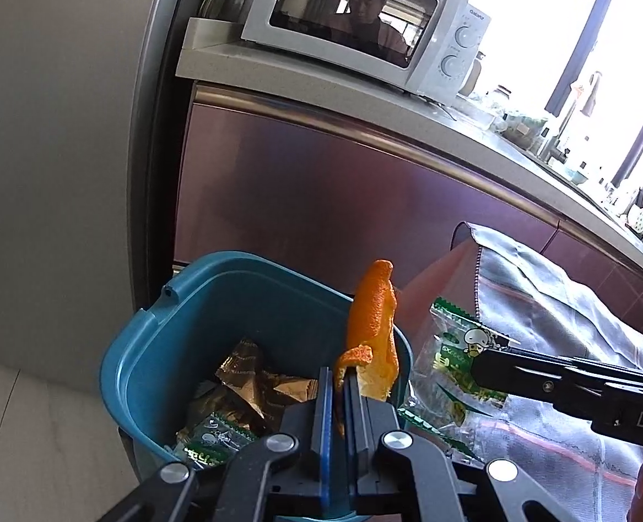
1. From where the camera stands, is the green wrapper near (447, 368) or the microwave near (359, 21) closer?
green wrapper
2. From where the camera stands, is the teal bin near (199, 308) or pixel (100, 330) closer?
teal bin near (199, 308)
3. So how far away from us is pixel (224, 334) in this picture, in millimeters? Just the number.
319
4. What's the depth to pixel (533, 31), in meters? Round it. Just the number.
0.87
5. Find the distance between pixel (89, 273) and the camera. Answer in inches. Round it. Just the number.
18
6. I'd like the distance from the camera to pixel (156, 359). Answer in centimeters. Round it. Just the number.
23
